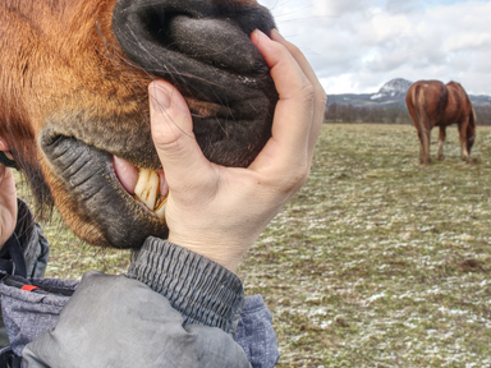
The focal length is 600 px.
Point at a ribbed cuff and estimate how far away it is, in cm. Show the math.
Location: (189, 284)
Edge pixels: (137, 252), (238, 313)
Apparent size = √((238 − 137)² + (313 − 252)²) = 118 px
True size ≈ 7.2 cm
Depth = focal length × true size / apparent size = 600 × 7.2 / 118 = 36.6 cm
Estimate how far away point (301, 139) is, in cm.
36.6
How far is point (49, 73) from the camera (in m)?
0.42
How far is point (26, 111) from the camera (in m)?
0.44
